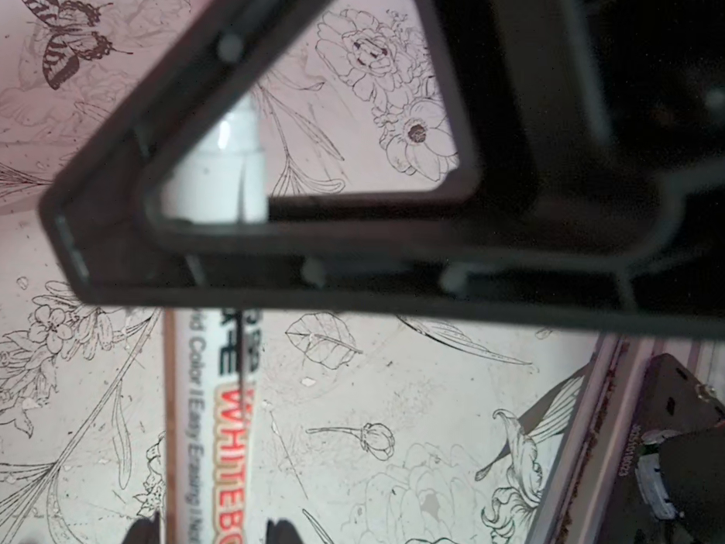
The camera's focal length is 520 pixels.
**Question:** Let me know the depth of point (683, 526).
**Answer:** 38.6cm

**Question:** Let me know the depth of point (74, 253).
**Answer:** 5.9cm

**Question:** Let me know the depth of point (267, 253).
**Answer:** 6.1cm

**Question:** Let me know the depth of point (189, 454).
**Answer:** 7.5cm

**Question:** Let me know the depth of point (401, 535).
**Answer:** 29.7cm

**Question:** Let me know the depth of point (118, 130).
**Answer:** 5.5cm

